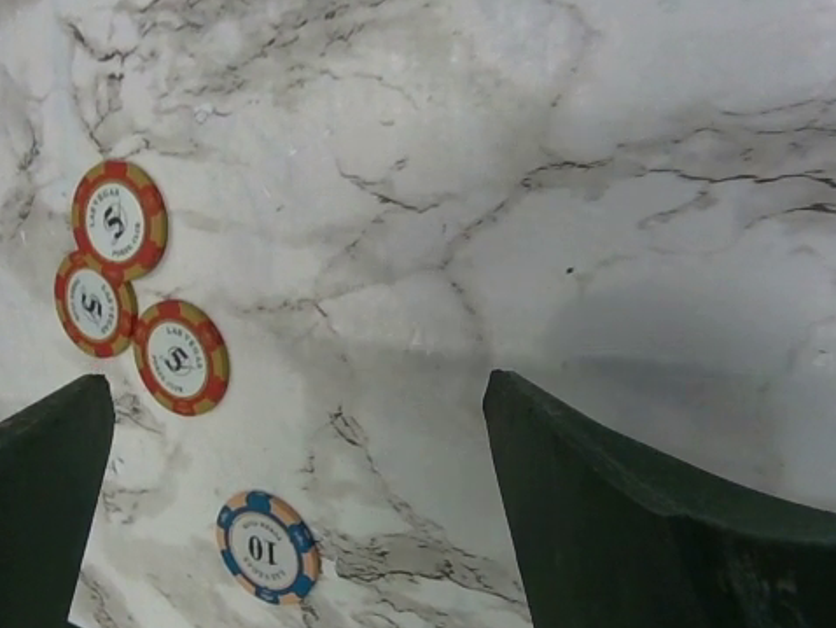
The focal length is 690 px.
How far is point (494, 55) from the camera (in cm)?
15.8
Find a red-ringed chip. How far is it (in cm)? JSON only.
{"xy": [179, 345], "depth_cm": 22.7}
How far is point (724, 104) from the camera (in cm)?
13.7
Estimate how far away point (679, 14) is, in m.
0.138
